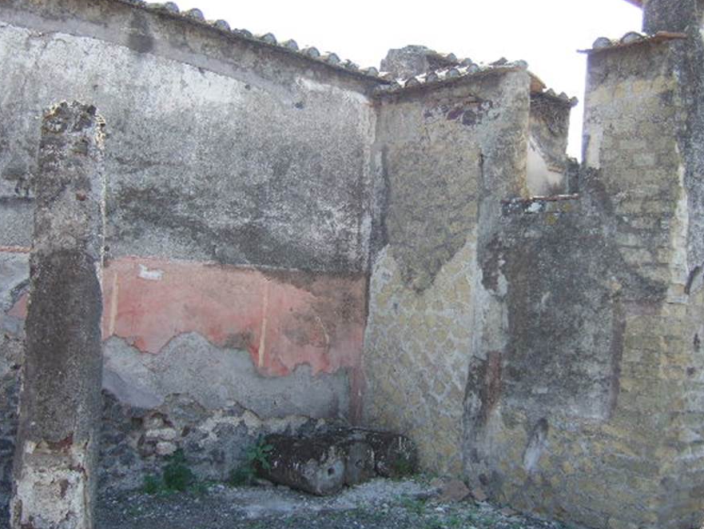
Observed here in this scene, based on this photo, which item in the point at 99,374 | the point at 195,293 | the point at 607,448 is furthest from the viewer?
the point at 195,293

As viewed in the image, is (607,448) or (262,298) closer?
(607,448)

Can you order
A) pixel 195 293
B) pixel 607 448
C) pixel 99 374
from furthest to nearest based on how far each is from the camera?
pixel 195 293 → pixel 607 448 → pixel 99 374

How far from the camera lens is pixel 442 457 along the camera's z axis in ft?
22.1

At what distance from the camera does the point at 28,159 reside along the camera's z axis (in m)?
5.80

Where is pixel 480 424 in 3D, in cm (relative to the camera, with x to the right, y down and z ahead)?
(105, 130, 644)

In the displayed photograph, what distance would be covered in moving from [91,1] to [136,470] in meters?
3.60

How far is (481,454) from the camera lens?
6.42m

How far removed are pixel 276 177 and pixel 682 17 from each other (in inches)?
137

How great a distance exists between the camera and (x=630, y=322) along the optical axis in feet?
17.9

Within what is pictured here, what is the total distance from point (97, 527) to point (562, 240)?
12.6ft

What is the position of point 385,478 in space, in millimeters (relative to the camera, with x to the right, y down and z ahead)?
(283, 1800, 6656)

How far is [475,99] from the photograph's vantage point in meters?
6.74

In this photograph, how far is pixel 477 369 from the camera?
21.4 feet

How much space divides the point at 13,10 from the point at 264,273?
110 inches

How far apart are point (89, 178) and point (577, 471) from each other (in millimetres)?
3862

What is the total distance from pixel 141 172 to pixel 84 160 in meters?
2.07

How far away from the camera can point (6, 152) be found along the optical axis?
571 centimetres

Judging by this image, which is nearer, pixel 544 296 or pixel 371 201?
pixel 544 296

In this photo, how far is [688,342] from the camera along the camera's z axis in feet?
17.4

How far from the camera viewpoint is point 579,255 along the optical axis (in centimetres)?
578

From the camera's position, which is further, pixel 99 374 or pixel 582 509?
pixel 582 509

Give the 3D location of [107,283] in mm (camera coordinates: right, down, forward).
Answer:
(-1869, 147, 6117)
